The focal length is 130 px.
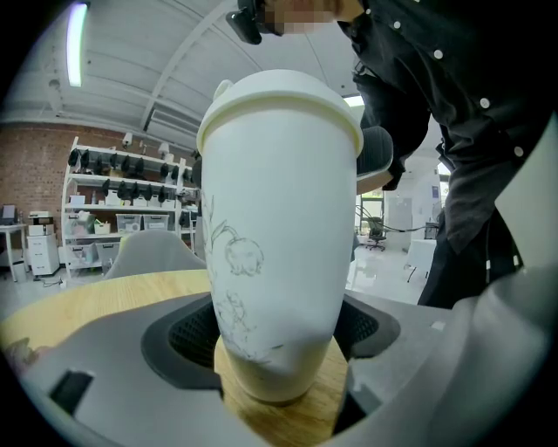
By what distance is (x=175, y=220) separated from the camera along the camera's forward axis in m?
2.136

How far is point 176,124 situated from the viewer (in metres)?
1.787

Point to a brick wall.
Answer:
(35,161)

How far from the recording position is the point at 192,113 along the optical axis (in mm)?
1809

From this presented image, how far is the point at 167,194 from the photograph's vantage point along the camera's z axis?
6.516 feet

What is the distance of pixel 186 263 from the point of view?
53.7cm

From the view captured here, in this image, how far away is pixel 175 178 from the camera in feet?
6.761

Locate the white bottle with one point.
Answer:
[274,226]

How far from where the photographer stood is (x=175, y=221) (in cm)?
213.6
